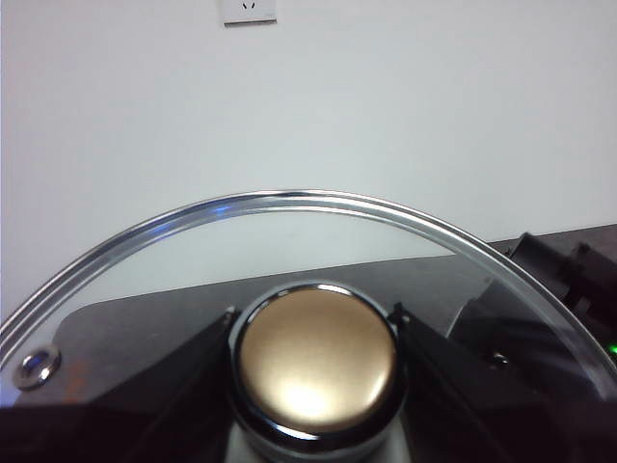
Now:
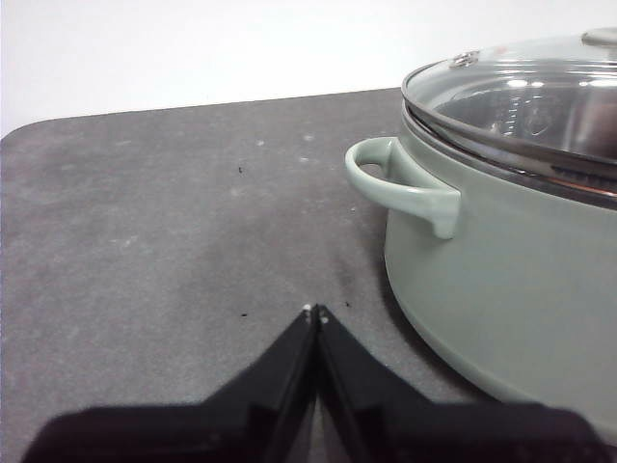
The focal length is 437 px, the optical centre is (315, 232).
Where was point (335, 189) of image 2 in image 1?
hidden
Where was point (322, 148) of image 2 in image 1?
hidden
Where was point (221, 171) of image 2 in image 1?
hidden
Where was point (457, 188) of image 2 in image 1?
out of view
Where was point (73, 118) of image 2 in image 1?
[119, 298]
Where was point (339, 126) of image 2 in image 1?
hidden
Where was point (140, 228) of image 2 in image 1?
hidden
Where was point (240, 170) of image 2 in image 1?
hidden
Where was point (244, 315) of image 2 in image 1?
out of view
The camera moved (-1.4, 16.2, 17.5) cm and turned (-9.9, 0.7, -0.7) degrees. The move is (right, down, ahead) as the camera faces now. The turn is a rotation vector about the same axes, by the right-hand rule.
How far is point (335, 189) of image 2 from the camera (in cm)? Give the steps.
Same point in image 1: hidden, so can't triangulate
Depth ≈ 46.0 cm
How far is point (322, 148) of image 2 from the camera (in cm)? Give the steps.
Same point in image 1: hidden, so can't triangulate
Depth ≈ 55.8 cm
